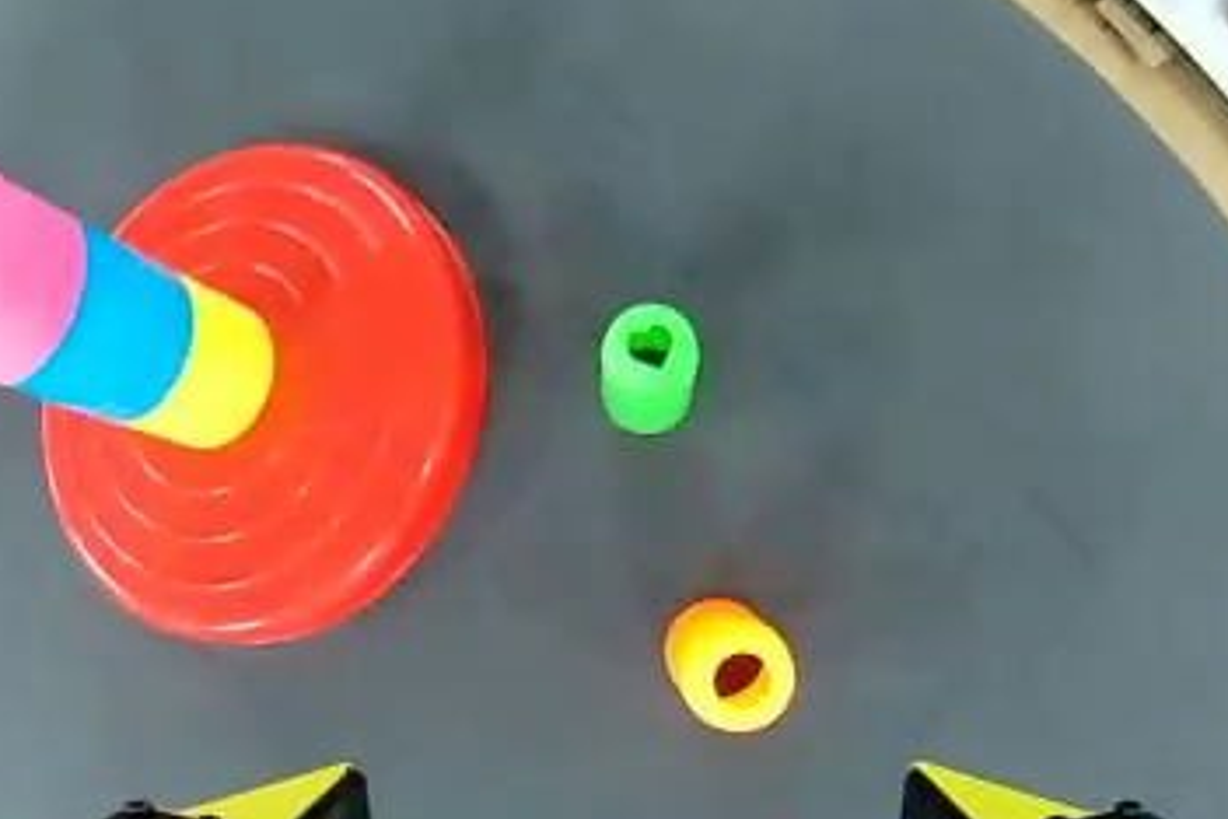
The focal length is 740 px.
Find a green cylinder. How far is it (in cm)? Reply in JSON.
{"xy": [641, 365], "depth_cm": 17.9}
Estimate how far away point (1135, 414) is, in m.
0.24
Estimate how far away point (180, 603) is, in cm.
20.0
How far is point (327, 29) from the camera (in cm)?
23.0
